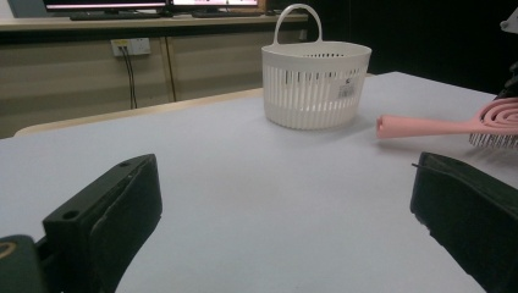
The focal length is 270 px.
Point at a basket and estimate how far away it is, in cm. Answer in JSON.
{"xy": [317, 86], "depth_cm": 33.3}
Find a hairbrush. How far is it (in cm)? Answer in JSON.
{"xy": [429, 126], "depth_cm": 30.5}
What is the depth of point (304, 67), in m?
0.32
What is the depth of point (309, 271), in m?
0.18
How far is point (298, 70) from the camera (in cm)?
32.5
